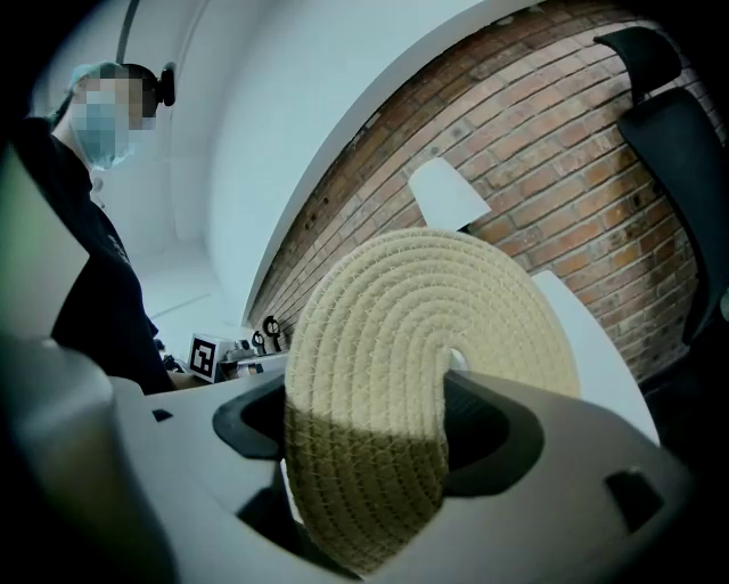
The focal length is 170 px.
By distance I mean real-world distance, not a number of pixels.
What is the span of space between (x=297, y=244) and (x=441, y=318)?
0.99m

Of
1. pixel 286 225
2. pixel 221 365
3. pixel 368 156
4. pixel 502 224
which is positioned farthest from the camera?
pixel 286 225

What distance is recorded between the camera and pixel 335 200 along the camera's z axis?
68.0cm

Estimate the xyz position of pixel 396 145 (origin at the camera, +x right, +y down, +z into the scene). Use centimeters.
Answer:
(9.5, -46.7, 46.5)

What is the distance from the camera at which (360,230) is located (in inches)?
26.15

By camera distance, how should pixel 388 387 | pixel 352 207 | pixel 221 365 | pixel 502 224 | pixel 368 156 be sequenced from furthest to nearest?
pixel 352 207, pixel 368 156, pixel 502 224, pixel 221 365, pixel 388 387

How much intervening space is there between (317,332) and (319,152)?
65.5cm

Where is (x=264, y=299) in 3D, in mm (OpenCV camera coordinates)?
(-1017, 111, 1549)

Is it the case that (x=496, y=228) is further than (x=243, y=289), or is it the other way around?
(x=243, y=289)

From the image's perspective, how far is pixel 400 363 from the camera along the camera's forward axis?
80mm

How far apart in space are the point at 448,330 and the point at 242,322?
2.77 metres

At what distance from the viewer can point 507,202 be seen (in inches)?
14.16

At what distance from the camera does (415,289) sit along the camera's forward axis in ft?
0.30

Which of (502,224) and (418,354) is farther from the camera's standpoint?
(502,224)

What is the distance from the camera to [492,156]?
335mm

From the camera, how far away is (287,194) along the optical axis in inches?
25.00

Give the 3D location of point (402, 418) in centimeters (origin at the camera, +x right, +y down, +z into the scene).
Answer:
(1.6, 6.1, 6.9)

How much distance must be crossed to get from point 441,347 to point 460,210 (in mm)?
351

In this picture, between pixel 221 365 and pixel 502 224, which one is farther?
pixel 502 224

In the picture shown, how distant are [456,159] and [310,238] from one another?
72.8cm

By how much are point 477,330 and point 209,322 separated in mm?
3190

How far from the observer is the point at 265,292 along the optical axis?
1.47m

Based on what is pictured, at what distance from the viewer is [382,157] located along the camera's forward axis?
1.667 ft
